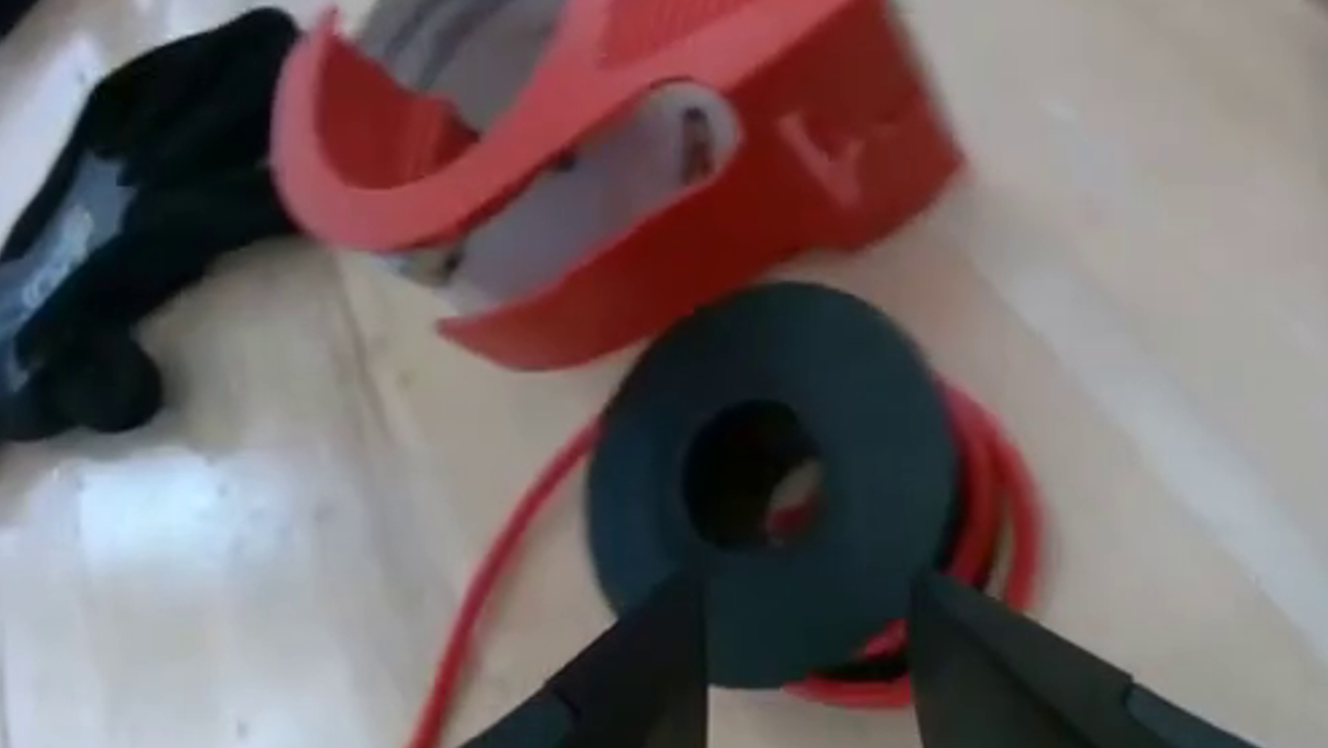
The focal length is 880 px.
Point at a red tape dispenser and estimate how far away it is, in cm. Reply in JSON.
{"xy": [584, 136], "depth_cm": 14.4}
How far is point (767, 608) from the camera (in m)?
0.132
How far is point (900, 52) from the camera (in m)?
0.140
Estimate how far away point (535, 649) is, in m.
0.193
